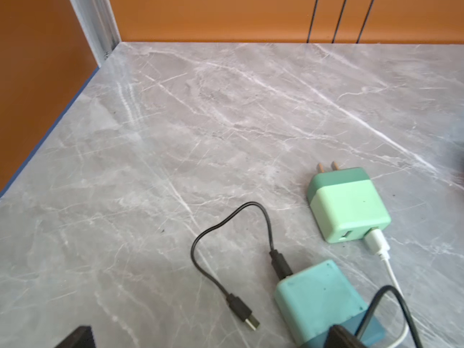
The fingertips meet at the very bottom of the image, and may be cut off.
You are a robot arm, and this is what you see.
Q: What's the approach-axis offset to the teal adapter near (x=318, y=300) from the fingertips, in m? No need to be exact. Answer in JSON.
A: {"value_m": 0.04}
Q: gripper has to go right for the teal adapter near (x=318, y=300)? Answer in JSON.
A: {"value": true}
